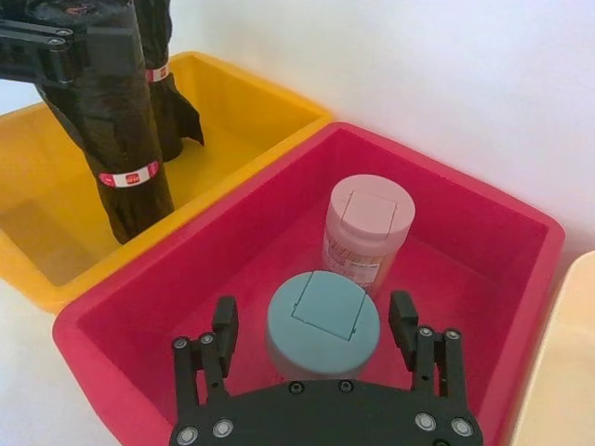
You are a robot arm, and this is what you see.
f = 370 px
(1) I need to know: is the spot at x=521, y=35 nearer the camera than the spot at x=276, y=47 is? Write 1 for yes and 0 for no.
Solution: 1
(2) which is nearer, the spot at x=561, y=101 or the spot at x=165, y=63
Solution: The spot at x=561, y=101
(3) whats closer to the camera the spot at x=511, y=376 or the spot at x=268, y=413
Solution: The spot at x=268, y=413
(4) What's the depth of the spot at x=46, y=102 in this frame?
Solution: Approx. 18.6 centimeters
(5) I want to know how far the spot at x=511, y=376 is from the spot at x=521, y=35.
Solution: Approx. 18.0 centimeters
